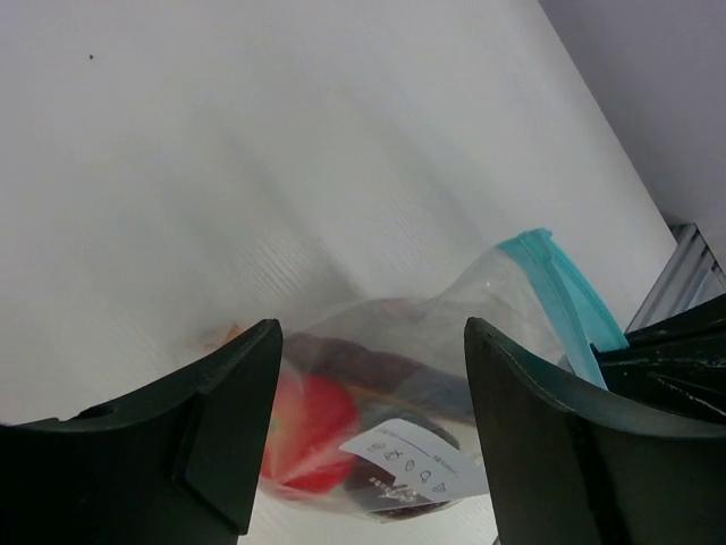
(1) Need to know if the point at (440, 66) is further from the camera than the point at (682, 195).
a. Yes
b. No
Solution: b.
(2) depth from camera for the point at (415, 177)
a. 23.2 inches
b. 47.0 inches
c. 33.1 inches
d. 16.3 inches
Solution: d.
(3) Using depth, how far is the point at (682, 195) from the point at (440, 66)?
a. 16.2 inches
b. 34.6 inches
Solution: a.
(4) the point at (589, 266) further from lens than the point at (345, 207)
a. Yes
b. No
Solution: a.
(5) Could you tell me how far apart the point at (589, 266) and the point at (345, 207) really are?
a. 6.4 inches
b. 3.3 inches
c. 1.7 inches
d. 12.4 inches
Solution: d.
(6) Find the distance between the point at (442, 528) and the camera.
a. 15.5 inches
b. 7.1 inches
c. 33.7 inches
Solution: a.
(7) distance camera the point at (309, 144)
a. 23.1 inches
b. 14.5 inches
Solution: b.
